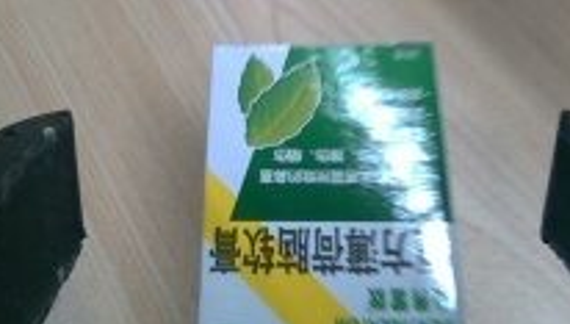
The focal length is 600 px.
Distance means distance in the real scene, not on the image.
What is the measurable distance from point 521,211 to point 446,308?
0.190 ft

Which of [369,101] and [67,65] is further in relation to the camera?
[67,65]

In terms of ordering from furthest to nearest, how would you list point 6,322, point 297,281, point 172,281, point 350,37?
point 350,37, point 172,281, point 297,281, point 6,322

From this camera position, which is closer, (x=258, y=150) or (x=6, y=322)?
(x=6, y=322)

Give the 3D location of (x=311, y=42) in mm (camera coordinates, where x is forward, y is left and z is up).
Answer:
(174, -8, 35)

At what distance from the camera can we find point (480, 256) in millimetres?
155

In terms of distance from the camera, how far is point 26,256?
0.254ft

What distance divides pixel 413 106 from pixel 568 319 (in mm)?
70

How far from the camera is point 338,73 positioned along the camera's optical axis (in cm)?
12.6

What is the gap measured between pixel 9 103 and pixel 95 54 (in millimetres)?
28

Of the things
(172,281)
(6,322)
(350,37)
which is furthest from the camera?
(350,37)

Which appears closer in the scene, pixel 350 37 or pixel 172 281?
pixel 172 281

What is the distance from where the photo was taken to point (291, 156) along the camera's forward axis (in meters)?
0.121

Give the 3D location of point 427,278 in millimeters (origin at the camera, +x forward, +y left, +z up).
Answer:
(113, -26, -21)

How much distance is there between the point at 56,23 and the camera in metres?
0.178

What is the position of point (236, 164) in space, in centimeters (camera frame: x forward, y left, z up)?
(12.1, 1.0, 0.0)

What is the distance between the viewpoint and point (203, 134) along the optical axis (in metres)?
0.166

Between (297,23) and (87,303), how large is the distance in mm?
96

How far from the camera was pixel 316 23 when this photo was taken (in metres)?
0.176

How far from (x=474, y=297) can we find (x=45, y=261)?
0.107m

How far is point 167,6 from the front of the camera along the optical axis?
7.04 inches

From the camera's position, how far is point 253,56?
0.128 metres
